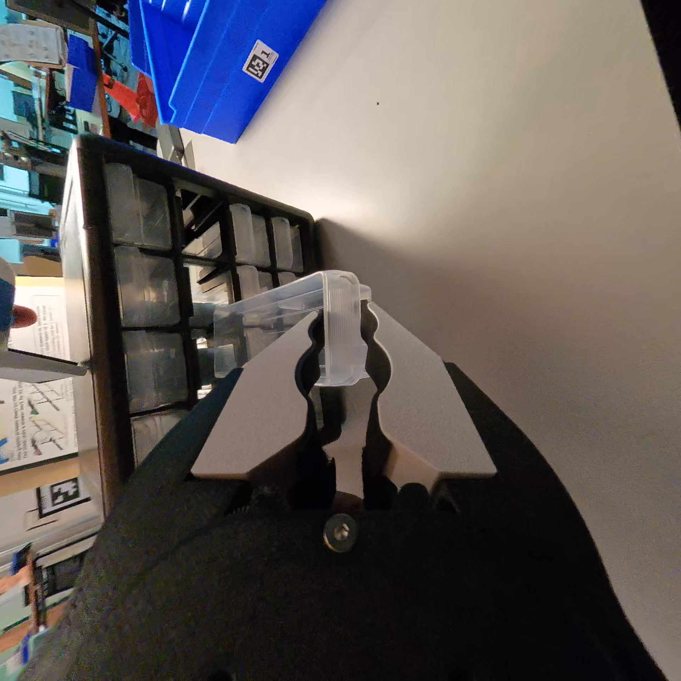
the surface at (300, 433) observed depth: 7 cm
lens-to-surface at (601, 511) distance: 18 cm
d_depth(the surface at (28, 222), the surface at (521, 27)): 266 cm
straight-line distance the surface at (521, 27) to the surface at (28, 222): 430 cm
